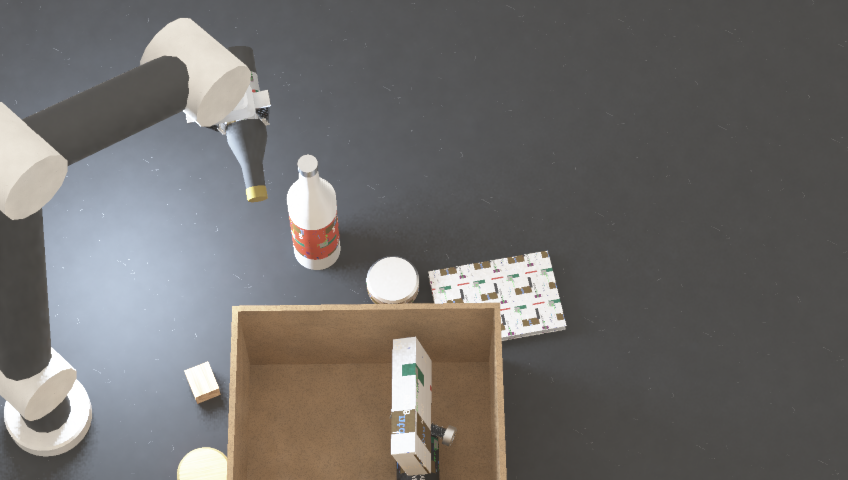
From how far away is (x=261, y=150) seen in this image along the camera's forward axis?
2.706 metres

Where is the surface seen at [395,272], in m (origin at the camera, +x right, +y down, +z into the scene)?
(-0.046, 0.053, 2.943)

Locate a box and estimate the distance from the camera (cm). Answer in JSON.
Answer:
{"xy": [411, 406], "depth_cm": 268.9}

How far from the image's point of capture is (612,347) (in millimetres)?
2927

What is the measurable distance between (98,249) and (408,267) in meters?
0.514

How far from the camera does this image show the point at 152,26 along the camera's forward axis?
3183 millimetres

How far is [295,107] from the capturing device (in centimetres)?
311.5

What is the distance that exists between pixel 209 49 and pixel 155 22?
81.6cm

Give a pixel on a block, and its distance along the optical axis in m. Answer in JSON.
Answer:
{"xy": [202, 382], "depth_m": 2.867}

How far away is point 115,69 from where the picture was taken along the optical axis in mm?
3145

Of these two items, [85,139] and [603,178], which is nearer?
[85,139]

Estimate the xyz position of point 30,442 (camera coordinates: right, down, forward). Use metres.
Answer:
(-0.609, 0.313, 2.816)

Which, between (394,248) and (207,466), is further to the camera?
(394,248)

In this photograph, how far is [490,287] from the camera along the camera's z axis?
2.954 m

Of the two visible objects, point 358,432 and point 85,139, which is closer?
point 85,139

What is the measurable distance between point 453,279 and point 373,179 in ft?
0.764

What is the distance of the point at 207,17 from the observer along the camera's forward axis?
3.192 metres

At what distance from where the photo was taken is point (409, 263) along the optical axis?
2.950 meters

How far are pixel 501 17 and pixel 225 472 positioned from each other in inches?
37.59
